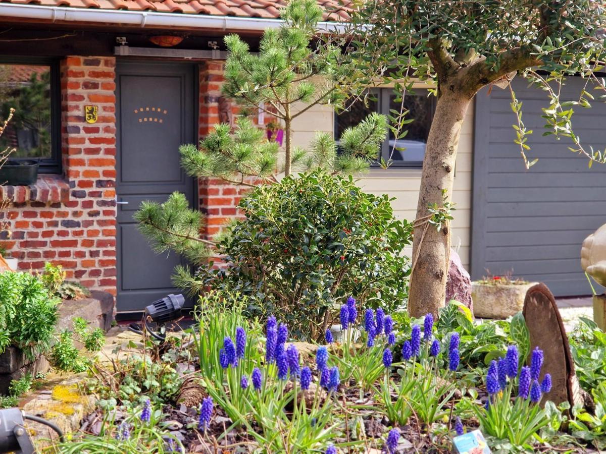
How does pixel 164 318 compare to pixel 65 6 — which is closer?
pixel 164 318

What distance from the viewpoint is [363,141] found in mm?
5363

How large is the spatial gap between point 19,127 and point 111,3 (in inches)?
58.2

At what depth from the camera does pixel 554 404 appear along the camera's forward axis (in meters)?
2.71

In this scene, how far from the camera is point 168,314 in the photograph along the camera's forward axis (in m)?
3.57

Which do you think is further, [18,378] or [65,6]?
[65,6]

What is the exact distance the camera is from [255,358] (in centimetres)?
288

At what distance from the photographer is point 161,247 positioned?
5.30 meters

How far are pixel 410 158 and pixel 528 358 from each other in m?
5.33

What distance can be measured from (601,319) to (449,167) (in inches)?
48.3

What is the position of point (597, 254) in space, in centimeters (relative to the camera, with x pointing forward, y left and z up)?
(415, -159, -15)

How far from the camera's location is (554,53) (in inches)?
128

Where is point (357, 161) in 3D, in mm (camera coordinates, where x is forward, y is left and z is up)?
(5363, -383, 457)

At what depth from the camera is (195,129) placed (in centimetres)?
698

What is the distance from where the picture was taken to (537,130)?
27.4 feet

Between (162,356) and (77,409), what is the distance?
59 cm

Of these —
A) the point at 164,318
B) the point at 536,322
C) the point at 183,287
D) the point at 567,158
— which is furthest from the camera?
the point at 567,158

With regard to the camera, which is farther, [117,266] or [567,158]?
[567,158]

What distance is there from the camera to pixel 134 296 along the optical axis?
6906 mm

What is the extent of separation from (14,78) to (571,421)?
5.41 m

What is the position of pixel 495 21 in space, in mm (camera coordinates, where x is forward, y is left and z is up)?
(3428, -861, 919)

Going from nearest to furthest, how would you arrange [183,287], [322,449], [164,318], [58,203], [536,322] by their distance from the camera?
[322,449], [536,322], [164,318], [183,287], [58,203]

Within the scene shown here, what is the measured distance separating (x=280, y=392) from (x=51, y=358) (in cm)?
165
